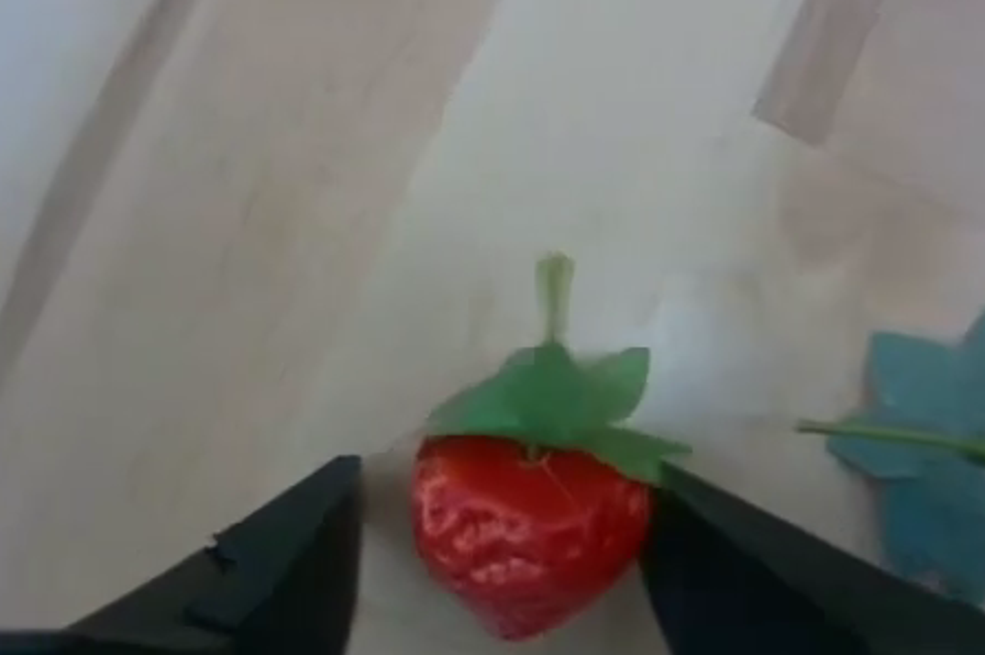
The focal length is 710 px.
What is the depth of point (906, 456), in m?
0.107
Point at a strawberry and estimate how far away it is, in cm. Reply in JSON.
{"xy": [533, 473], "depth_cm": 9.0}
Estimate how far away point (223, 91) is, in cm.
13.3
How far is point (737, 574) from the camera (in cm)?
7.6
